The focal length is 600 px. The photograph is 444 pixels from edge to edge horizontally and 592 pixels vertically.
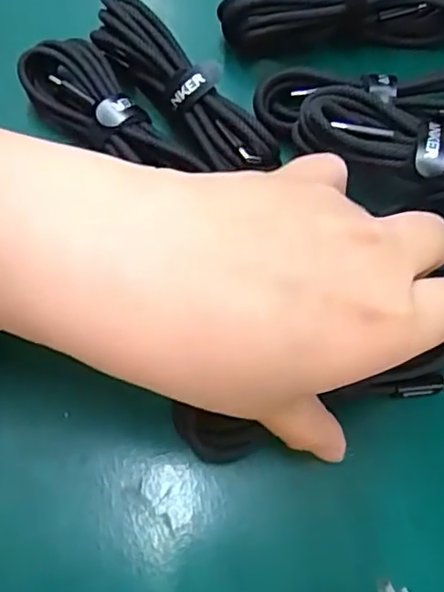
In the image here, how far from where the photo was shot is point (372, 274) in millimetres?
161

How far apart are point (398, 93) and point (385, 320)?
0.478 feet

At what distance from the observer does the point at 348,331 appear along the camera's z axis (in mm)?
157

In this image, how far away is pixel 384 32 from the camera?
29.4 centimetres

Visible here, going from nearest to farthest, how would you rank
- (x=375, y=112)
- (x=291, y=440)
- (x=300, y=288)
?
(x=300, y=288), (x=291, y=440), (x=375, y=112)

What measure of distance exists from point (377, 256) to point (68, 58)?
179 millimetres

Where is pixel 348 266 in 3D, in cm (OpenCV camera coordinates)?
(3.4, -0.8, 16.0)

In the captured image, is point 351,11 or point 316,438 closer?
point 316,438

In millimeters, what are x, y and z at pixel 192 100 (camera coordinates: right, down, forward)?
(-12, -82, 256)

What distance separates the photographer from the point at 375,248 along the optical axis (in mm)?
164

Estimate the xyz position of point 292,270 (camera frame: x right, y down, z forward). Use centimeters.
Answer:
(1.8, -0.6, 15.4)

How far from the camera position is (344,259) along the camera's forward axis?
0.160 metres

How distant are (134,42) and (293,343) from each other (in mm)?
172

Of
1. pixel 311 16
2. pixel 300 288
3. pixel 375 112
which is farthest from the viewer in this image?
pixel 311 16

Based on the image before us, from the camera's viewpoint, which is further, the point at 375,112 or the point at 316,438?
the point at 375,112

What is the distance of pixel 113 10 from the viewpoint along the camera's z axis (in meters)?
0.263

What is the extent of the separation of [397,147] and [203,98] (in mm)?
83

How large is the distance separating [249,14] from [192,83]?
52 mm

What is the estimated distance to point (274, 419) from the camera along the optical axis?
7.30 inches

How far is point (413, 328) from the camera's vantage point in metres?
0.168

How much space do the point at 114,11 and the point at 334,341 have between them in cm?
18.6

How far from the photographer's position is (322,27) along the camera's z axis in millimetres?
285
